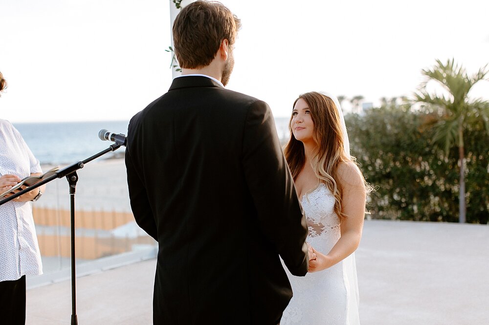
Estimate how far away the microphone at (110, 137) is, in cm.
214.1
